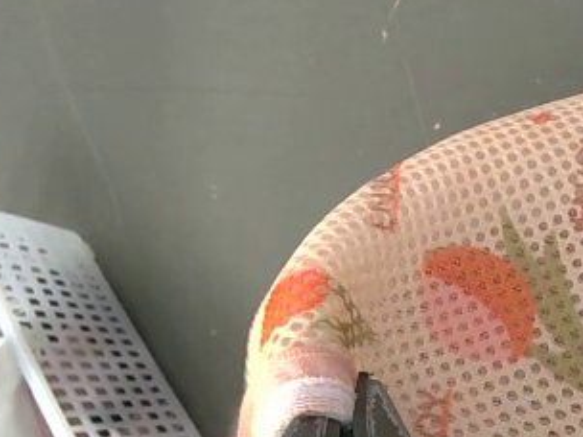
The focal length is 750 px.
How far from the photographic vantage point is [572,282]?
0.167 metres

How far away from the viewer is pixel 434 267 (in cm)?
17.0

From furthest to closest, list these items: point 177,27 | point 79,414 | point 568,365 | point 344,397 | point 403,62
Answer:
1. point 177,27
2. point 79,414
3. point 403,62
4. point 568,365
5. point 344,397

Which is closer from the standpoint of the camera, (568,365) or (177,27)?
(568,365)

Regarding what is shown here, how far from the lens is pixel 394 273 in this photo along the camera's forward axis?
0.168 m

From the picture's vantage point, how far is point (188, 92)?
480 mm

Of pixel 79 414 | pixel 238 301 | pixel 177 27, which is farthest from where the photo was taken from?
pixel 177 27

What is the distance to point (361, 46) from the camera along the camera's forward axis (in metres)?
0.371

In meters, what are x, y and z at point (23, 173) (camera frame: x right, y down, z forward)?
(-0.223, -0.036, 0.661)

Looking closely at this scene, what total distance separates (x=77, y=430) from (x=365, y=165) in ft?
0.679

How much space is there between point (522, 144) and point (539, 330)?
4.7 cm

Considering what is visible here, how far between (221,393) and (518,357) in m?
0.324

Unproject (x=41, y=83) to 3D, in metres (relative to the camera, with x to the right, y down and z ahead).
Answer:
(-0.197, -0.106, 0.632)

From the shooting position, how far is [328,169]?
0.390 meters

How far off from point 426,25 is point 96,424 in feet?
0.896

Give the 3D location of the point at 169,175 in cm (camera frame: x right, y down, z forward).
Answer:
(-7.7, -2.7, 50.0)

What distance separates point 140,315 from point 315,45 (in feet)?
0.779

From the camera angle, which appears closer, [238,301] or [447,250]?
[447,250]

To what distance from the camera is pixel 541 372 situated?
163 millimetres

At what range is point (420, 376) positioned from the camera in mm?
162

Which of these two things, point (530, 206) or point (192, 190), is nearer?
point (530, 206)

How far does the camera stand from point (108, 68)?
55.2 centimetres

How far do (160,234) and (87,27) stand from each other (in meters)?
0.171
